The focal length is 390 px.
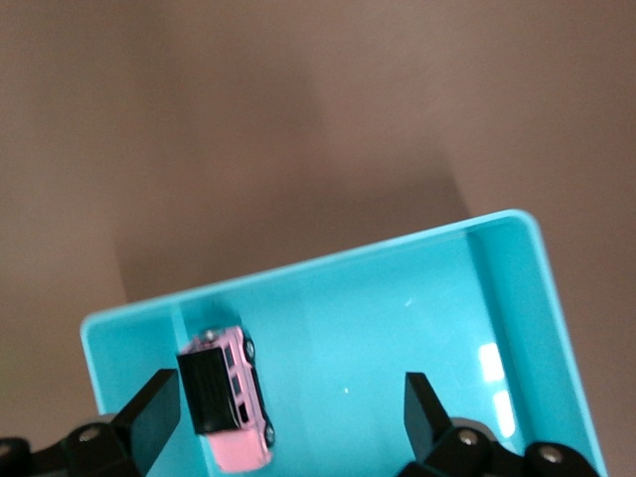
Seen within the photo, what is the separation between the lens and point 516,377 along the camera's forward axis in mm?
333

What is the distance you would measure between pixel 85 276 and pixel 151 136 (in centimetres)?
17.2

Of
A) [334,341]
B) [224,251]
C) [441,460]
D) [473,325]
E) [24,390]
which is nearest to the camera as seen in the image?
[441,460]

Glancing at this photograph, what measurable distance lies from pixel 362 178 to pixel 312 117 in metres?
0.078

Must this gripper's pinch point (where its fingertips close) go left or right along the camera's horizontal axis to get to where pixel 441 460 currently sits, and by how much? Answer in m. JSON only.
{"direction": "right", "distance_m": 0.041}

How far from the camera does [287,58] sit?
38.1 centimetres

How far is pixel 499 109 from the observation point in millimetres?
350

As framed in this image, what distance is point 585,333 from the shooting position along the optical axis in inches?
13.50

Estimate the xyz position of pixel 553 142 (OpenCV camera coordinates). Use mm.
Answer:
(209, -88, 343)

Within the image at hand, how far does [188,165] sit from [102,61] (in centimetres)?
15.4

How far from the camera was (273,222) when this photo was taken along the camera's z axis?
388mm

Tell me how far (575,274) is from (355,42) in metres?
0.298

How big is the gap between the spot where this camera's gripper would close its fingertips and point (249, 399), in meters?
0.201

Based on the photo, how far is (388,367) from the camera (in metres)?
0.361

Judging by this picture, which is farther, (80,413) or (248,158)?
(80,413)

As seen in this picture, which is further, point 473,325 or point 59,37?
point 59,37

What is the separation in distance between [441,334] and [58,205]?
16.98 inches

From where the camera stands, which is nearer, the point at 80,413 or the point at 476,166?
the point at 476,166

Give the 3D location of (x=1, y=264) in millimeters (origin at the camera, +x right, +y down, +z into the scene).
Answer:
(-370, 29, 442)

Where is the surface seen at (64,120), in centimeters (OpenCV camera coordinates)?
(-28.5, -13.3, 42.3)

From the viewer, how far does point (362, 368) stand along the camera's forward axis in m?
0.365

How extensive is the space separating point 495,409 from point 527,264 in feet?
0.528

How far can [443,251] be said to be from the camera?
1.133 feet

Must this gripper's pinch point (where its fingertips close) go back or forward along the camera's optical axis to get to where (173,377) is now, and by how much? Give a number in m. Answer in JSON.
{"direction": "back", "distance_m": 0.019}

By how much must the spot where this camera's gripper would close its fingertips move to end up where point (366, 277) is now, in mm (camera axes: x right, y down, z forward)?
(53, -25, 194)

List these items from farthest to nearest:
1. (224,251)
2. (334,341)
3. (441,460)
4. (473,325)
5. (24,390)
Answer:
(24,390)
(224,251)
(334,341)
(473,325)
(441,460)

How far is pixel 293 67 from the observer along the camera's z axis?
38.0 cm
